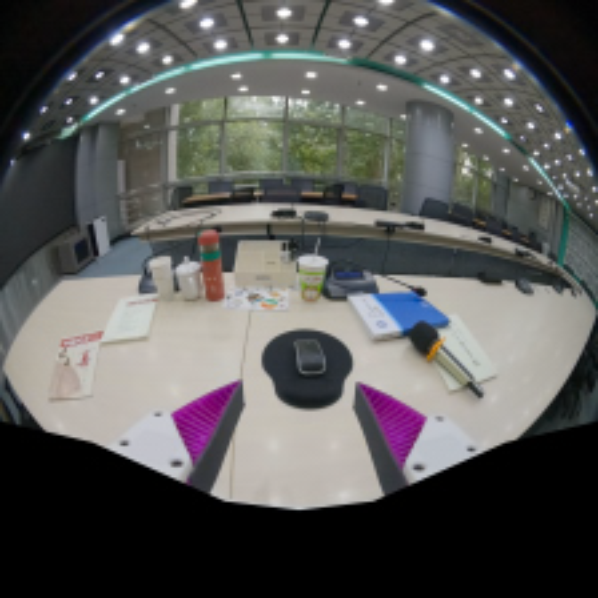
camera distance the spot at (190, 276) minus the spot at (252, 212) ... -4.5 feet
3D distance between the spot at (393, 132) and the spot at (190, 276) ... 20.5 feet
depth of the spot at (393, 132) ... 14.6 feet
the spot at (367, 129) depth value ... 14.5 feet
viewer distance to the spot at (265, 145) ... 14.5 feet
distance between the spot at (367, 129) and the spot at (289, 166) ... 7.3 feet
